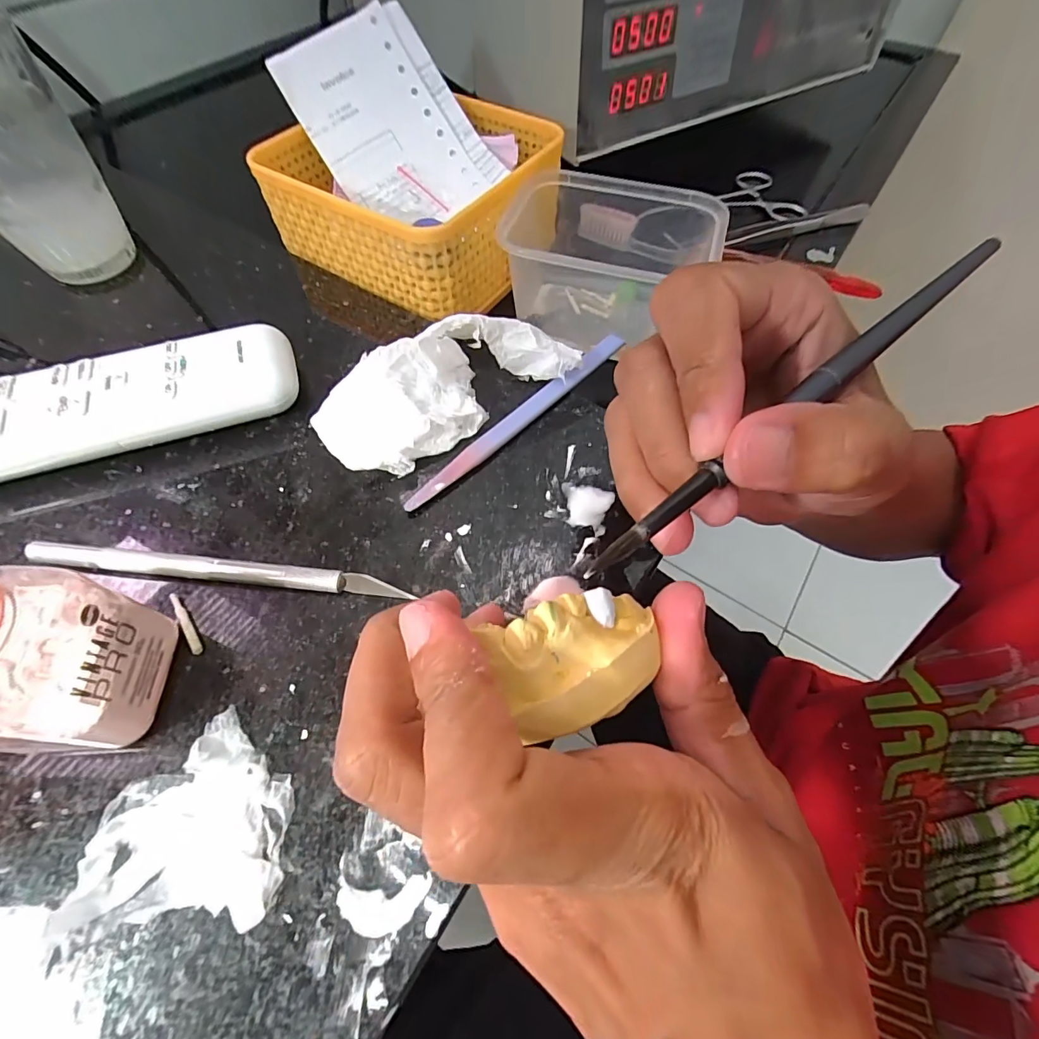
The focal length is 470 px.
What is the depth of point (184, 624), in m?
0.161
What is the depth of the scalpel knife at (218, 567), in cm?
17.1
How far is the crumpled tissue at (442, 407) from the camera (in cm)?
20.2
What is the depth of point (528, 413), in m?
0.204
